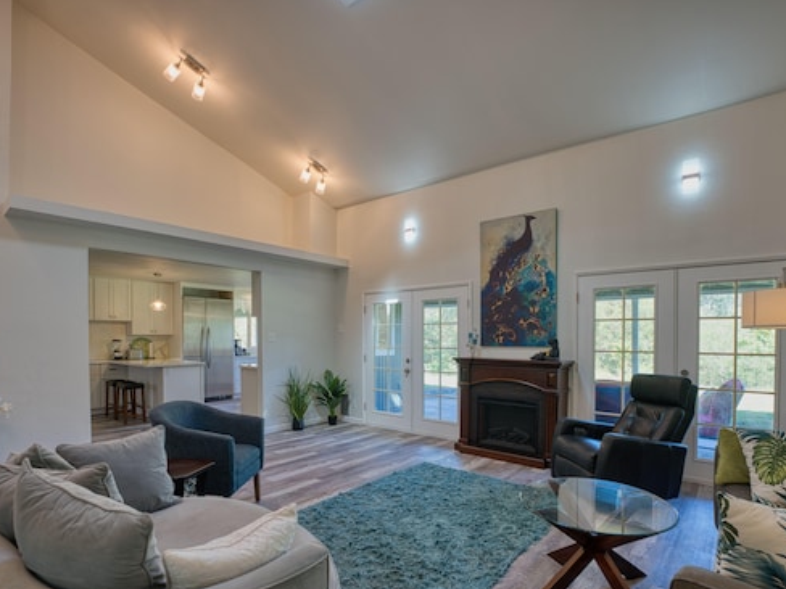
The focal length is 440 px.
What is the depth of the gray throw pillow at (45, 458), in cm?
170.8
